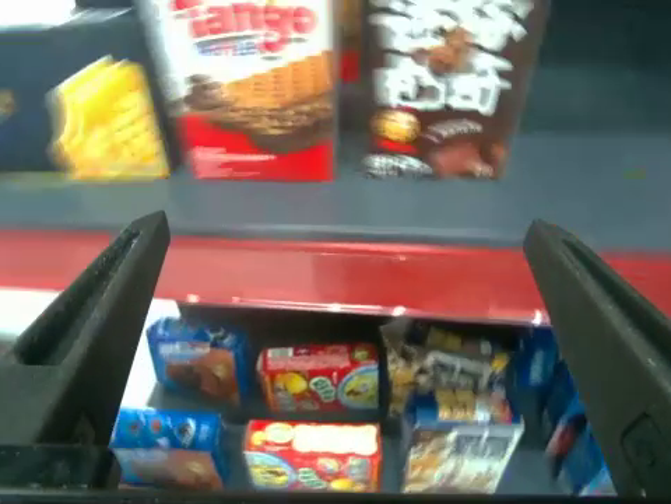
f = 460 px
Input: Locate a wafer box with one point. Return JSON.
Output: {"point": [248, 84]}
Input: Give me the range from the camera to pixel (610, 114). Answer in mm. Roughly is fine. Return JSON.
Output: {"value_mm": 385}
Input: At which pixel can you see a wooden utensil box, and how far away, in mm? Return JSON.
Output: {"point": null, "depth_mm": null}
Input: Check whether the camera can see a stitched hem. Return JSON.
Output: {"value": false}
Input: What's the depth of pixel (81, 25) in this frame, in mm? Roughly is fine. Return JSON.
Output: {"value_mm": 256}
